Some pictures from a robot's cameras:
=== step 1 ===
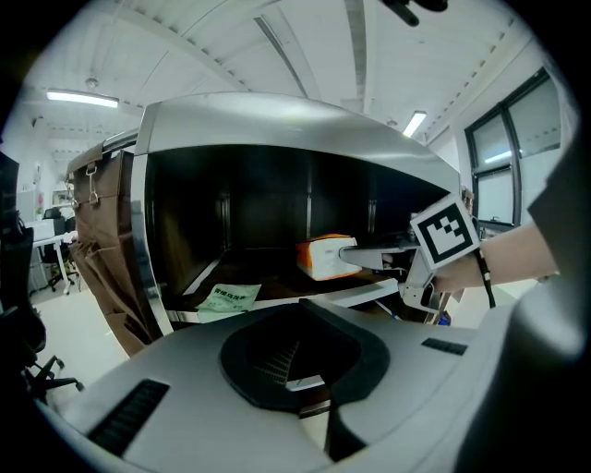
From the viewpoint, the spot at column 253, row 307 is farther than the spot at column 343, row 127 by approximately 4.5 centimetres.
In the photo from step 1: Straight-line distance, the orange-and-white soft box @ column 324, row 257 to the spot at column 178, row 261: 26.6 centimetres.
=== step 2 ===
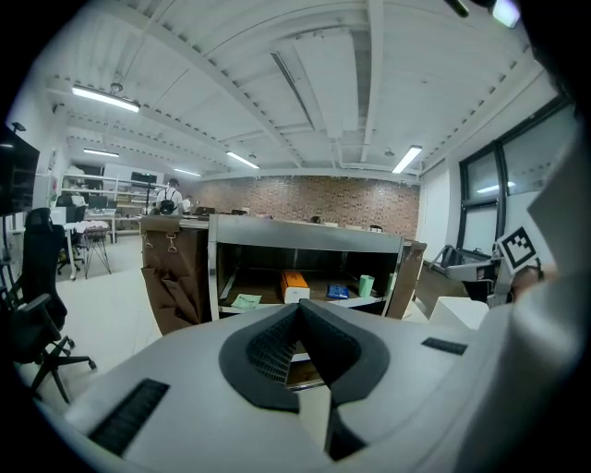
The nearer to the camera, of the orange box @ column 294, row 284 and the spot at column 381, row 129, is the orange box @ column 294, row 284.
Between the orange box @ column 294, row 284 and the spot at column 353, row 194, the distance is 378.1 centimetres.
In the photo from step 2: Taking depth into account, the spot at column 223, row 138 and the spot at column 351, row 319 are 408.3 centimetres apart.
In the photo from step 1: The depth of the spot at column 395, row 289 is 28.0 centimetres.
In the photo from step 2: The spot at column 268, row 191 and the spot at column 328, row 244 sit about 438.4 centimetres from each other.
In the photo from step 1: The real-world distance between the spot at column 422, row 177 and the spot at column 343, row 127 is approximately 19.4 centimetres.
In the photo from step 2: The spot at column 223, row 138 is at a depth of 276.6 centimetres.
